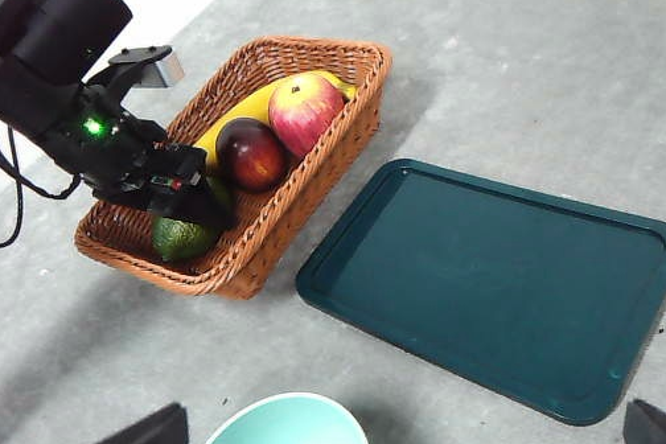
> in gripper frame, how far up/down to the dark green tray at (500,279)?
0.088 meters down.
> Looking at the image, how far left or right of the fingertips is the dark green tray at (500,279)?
0.069 meters right.
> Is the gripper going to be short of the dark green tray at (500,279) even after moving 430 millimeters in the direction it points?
No.
